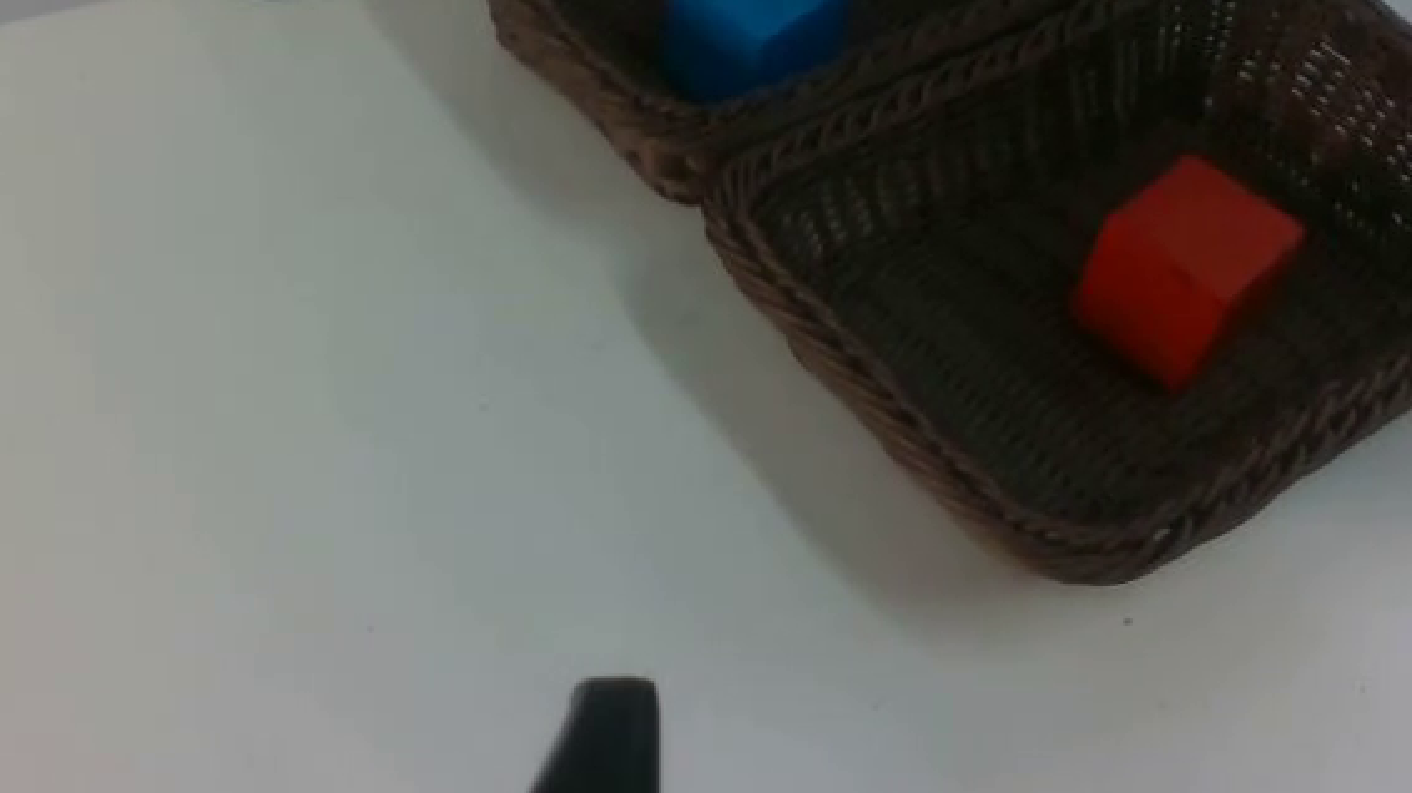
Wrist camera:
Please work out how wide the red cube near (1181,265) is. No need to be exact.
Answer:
69 millimetres.
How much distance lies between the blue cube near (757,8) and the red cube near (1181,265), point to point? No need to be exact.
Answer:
180 millimetres.
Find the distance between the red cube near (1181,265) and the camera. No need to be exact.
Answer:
502 millimetres.
